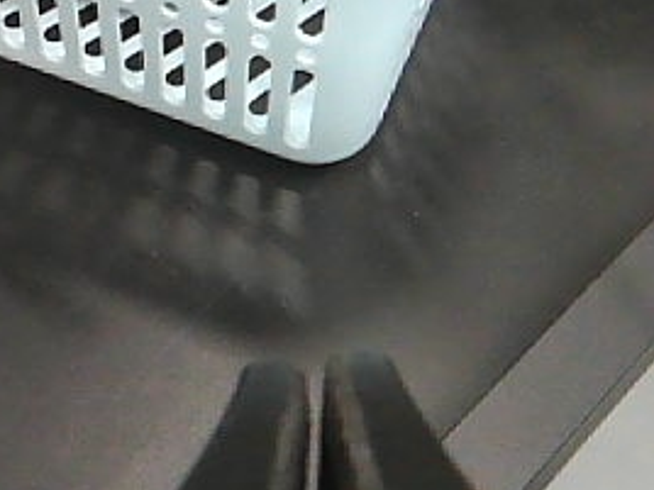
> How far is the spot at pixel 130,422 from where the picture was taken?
0.402 metres
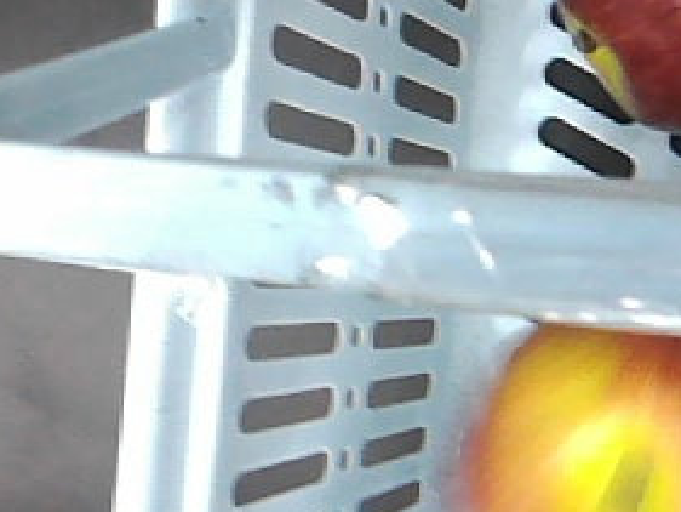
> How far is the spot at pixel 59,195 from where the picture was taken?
0.147 metres
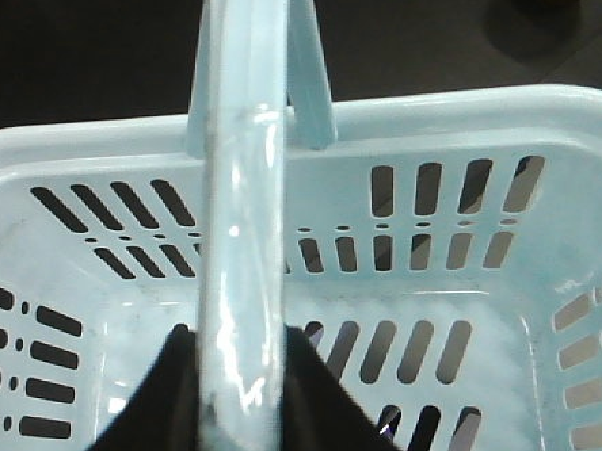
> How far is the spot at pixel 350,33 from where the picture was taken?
0.567 metres
